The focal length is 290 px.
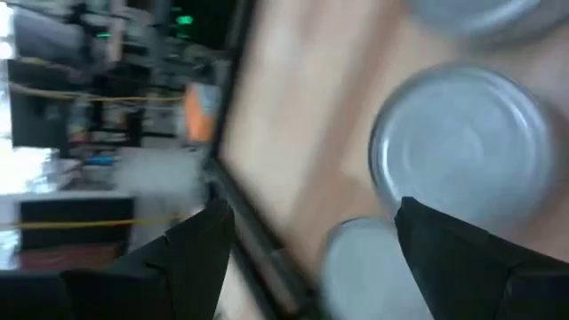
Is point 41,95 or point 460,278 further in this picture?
point 41,95

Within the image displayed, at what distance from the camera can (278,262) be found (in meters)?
0.28

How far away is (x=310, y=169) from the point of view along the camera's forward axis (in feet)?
0.87

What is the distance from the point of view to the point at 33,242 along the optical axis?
4350 millimetres

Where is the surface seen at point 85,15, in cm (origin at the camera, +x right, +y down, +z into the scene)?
(-161.8, -118.4, 228.6)

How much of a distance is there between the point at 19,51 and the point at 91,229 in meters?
3.44

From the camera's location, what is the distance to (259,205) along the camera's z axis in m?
0.33

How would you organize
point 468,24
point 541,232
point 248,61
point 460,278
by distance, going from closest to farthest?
point 460,278 → point 541,232 → point 468,24 → point 248,61

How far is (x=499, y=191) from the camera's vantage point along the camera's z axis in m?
0.14

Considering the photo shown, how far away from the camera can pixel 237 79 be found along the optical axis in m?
0.38

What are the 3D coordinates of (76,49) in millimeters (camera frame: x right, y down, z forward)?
(-1748, -945, 2366)

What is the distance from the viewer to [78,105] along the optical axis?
98.66 inches

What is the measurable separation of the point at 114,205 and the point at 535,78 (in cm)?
565.3

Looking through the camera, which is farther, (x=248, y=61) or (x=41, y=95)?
(x=41, y=95)

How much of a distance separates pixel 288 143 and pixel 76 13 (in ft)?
9.35

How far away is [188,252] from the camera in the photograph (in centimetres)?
6.8

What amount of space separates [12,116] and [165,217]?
1.72m
